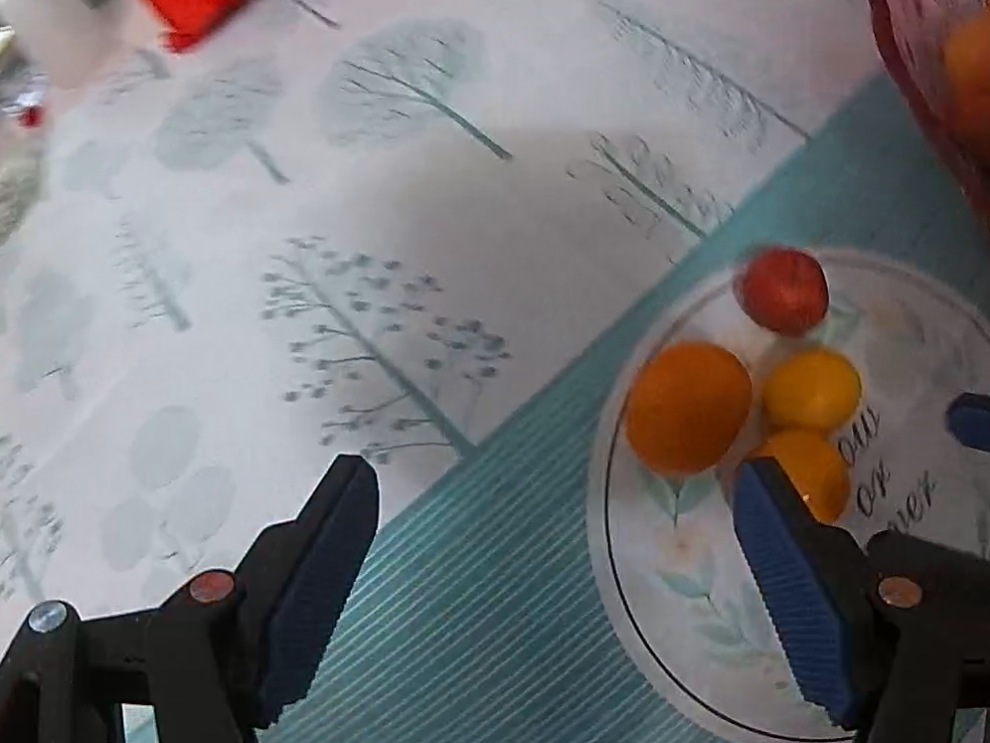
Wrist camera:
would the small orange at (691,400) be more than 6 cm across
Return JSON.
Answer: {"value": false}
distance from camera to the plate at (686,611), in cm? Return JSON.
Answer: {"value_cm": 19}
Work out how far the small orange at (691,400) is from the camera's viewpoint. Report lengths in cm. Return JSON.
Answer: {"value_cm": 18}
